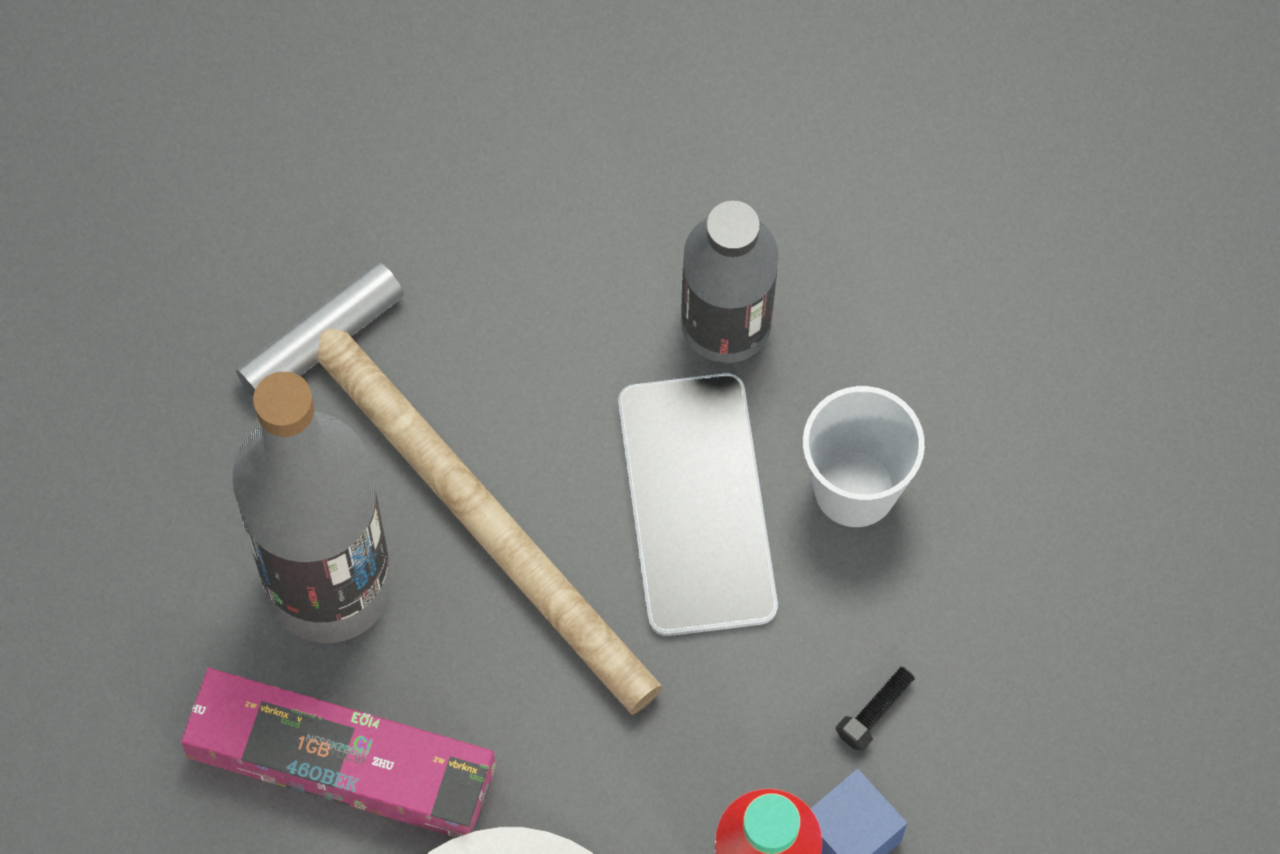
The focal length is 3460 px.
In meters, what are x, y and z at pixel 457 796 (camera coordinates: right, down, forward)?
(-0.105, 0.212, 1.981)

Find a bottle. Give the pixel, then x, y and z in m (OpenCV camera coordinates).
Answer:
(311, 515), at (-0.177, 0.048, 1.864)

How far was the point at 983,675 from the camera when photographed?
204.6 centimetres

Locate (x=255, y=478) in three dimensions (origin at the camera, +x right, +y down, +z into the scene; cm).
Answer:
(-20.7, 2.8, 185.9)

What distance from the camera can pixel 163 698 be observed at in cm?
203.9

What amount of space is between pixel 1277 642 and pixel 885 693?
23.8cm

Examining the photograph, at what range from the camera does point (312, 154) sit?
2166 millimetres

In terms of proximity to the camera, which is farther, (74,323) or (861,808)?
(74,323)

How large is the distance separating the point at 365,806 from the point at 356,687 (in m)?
0.076

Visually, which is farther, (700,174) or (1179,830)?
(700,174)

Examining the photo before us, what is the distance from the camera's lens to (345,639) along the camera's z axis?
2.050 m

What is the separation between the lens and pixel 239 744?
6.535ft

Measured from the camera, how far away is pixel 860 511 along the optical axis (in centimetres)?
203.5

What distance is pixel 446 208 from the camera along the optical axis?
2.153m

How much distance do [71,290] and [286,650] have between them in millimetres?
271

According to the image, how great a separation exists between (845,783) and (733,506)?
0.193 meters

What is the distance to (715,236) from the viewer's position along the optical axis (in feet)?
6.526
